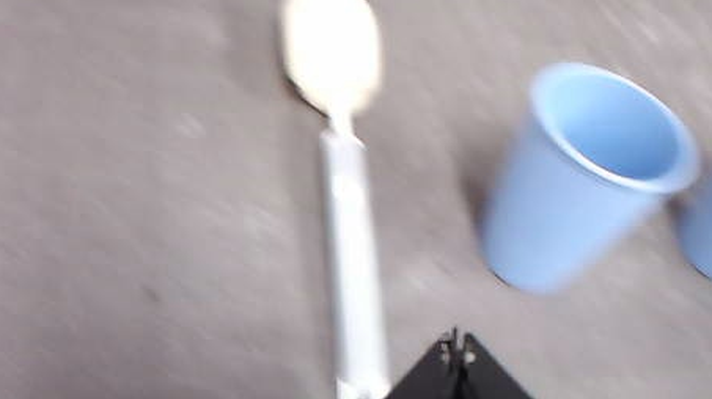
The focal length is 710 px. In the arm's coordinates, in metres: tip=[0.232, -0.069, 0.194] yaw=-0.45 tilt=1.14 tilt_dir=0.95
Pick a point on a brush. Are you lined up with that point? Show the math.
Brush: pixel (349, 247)
Where the gripper would land, going straight down: below the image
Gap right in the image ≈ 0.003 m
Gap up in the image ≈ 0.160 m
Image right, in the arm's axes = (cos(yaw), sin(yaw)) = (cos(-0.45), sin(-0.45)) = (0.900, -0.435)
Image up, in the arm's axes = (-sin(yaw), cos(yaw)) = (0.435, 0.900)
Move = gap right × image right + gap up × image up = 0.003 × (0.900, -0.435) + 0.160 × (0.435, 0.900) = (0.072, 0.143) m
Goal = tip + move = (0.232, -0.069) + (0.072, 0.143) = (0.304, 0.074) m
Length of the move = √(0.072² + 0.143²) = 0.160 m
Lined up (within 0.02 m)? 0.160 ≥ 0.02, so no
